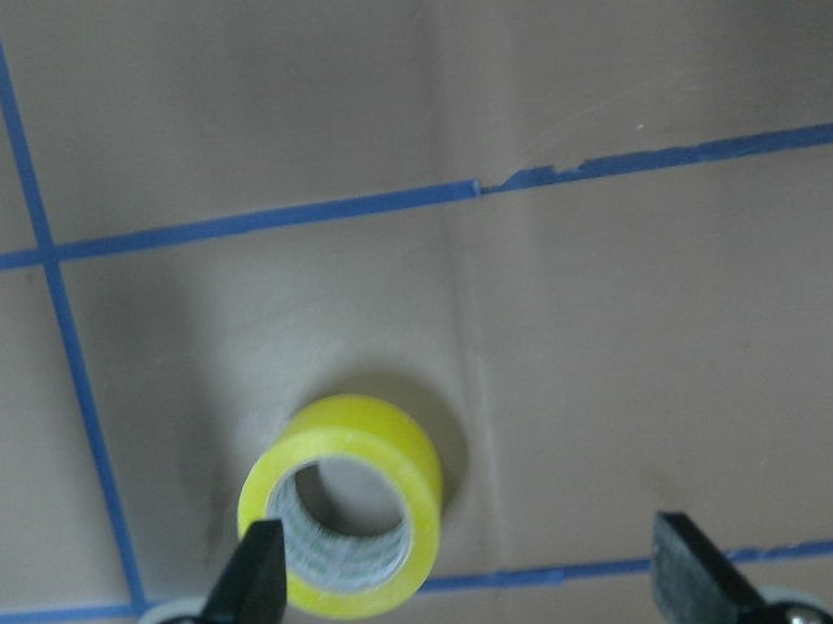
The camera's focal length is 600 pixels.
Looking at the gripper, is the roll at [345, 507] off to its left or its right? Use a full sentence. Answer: To center on the roll at [345, 507], the arm must translate left.
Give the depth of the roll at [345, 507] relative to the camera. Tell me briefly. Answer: The roll at [345, 507] is at a depth of 37 centimeters.
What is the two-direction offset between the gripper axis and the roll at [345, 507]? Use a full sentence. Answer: The gripper should go 6 centimeters to the left and 8 centimeters down.
